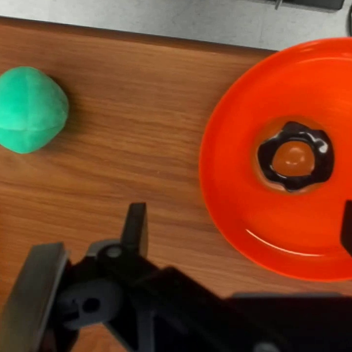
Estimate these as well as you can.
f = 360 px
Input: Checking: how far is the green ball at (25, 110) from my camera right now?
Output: 25.4 centimetres.
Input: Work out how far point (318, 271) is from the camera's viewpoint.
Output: 28.5 centimetres.
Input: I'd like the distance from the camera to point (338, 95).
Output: 25.8 centimetres.
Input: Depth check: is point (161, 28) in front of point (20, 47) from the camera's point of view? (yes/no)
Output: No.
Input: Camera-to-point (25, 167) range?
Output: 32.7 centimetres.
